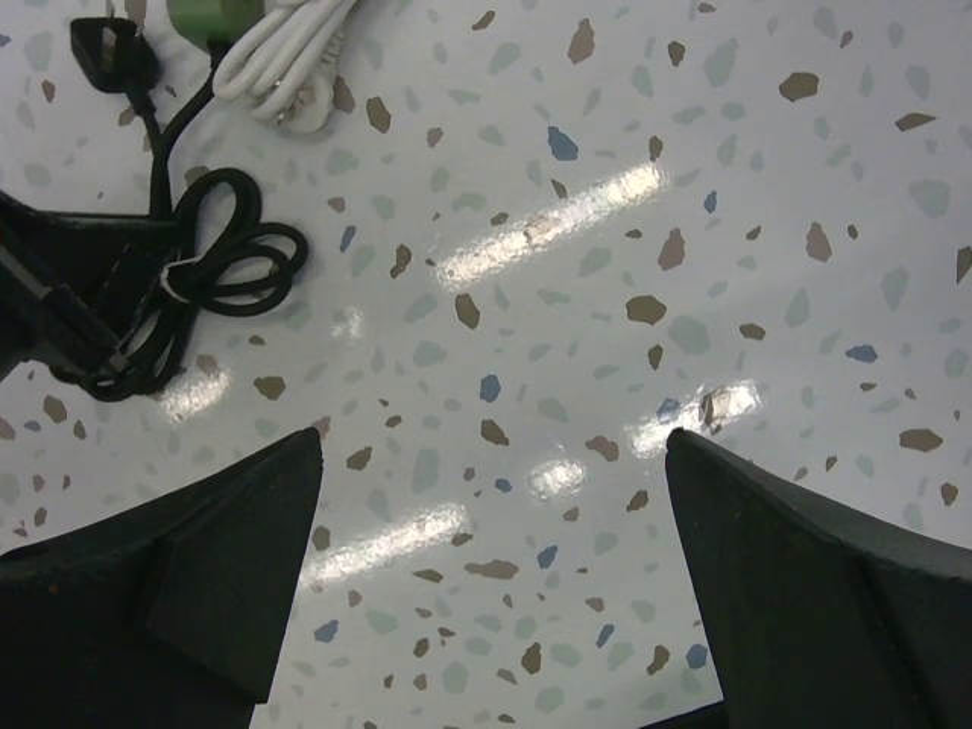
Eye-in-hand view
- Straight-line distance, gripper fingertips to the black plug @ (113,52)? [centimeters] Roughly is fine. Leave out the unit.
= 32
